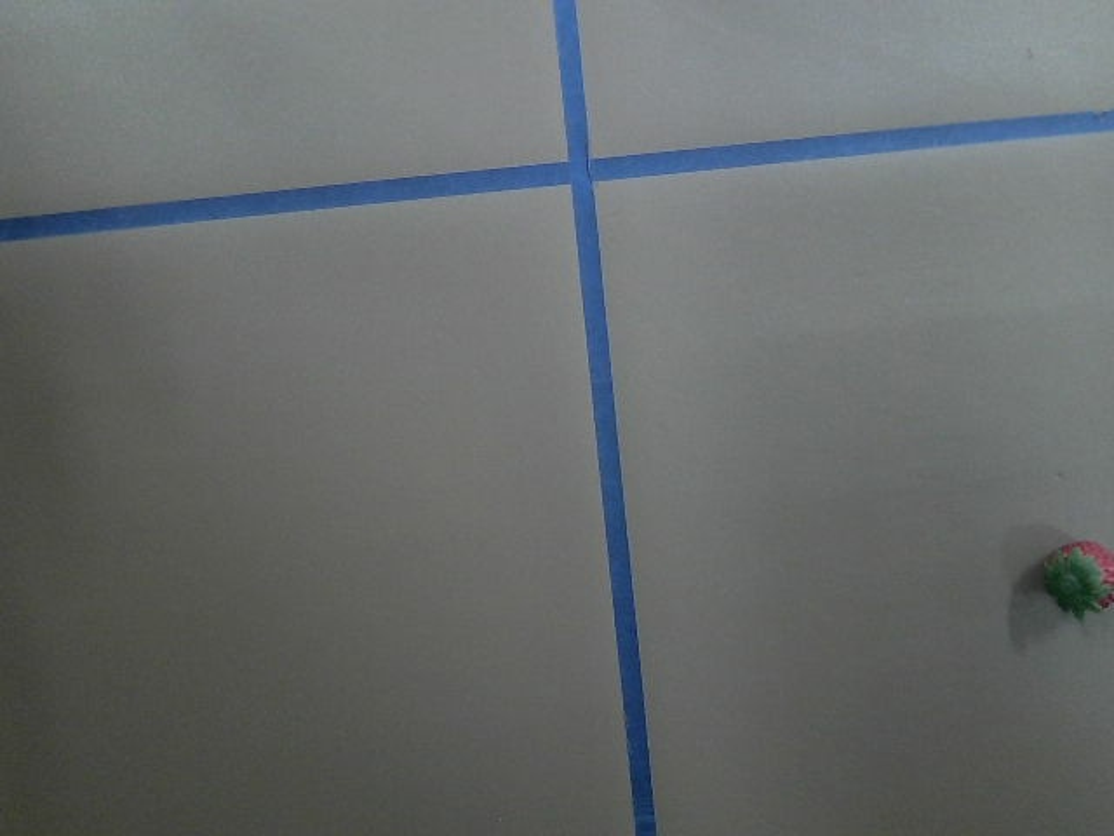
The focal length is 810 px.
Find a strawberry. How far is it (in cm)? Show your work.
Position in the image: (1081, 566)
Edges: (1079, 542), (1079, 619)
Apparent size = 619 − 542 = 77 px
Physical size ≈ 3.3 cm
Depth = focal length × physical size ÷ apparent size = 810 × 3.3 ÷ 77 = 34.7 cm
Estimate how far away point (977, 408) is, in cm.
37.0
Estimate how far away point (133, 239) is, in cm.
36.0
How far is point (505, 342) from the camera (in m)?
0.36
